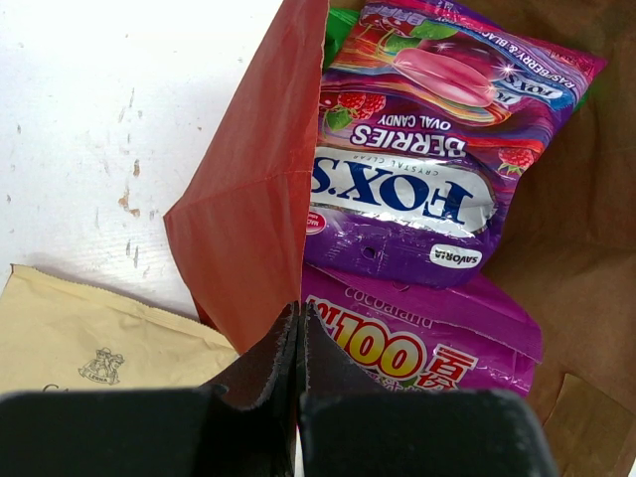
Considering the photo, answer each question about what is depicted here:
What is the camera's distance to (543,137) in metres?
0.178

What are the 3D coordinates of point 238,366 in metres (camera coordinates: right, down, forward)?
(-0.019, 0.028, 0.086)

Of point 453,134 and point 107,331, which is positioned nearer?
point 453,134

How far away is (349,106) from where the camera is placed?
0.618 feet

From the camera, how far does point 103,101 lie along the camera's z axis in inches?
13.80

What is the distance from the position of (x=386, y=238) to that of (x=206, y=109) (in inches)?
10.55

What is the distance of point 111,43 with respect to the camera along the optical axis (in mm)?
355

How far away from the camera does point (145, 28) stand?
0.362m

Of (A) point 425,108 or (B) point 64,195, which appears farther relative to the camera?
(B) point 64,195

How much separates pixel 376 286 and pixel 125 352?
10.48 inches

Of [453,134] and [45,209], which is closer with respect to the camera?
[453,134]

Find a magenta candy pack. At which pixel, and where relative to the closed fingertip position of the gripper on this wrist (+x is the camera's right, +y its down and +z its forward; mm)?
(427, 339), offset (57, 22, 34)

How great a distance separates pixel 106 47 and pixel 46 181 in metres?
0.135

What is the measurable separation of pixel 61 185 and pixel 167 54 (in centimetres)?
15.5

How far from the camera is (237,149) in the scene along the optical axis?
0.598 feet

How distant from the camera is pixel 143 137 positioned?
0.356 meters

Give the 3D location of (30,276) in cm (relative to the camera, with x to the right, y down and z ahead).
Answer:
(-25.3, 3.0, 32.9)

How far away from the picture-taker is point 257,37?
1.259 ft
